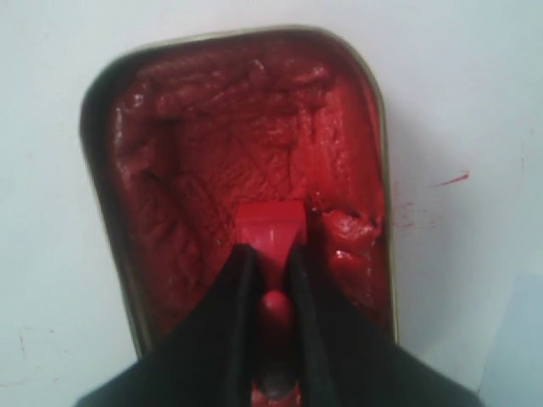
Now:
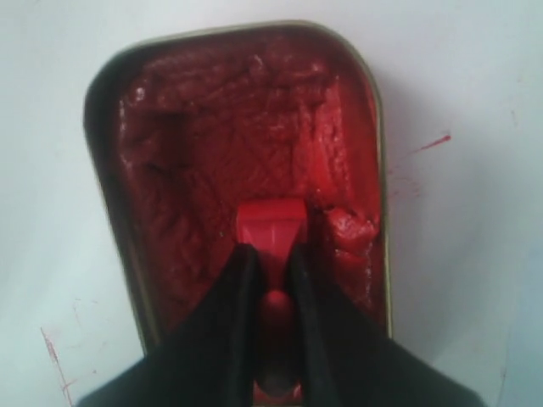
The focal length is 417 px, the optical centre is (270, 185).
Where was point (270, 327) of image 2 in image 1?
on the gripper
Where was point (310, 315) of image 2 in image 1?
on the gripper
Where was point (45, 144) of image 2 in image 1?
out of view
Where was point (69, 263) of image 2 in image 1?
out of view
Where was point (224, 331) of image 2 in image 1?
on the gripper
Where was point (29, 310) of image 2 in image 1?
out of view
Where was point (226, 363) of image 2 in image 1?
on the gripper
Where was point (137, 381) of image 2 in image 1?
on the gripper
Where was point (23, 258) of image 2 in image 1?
out of view
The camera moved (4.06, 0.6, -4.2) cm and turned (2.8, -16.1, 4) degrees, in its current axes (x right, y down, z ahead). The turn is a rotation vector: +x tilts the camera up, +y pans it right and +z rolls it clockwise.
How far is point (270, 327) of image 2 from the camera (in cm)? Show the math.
Same point in image 1: it moves with the camera, so can't triangulate
Estimated depth ~ 9.7 cm
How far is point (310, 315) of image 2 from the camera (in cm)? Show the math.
Same point in image 1: it moves with the camera, so can't triangulate
Estimated depth ~ 8.2 cm
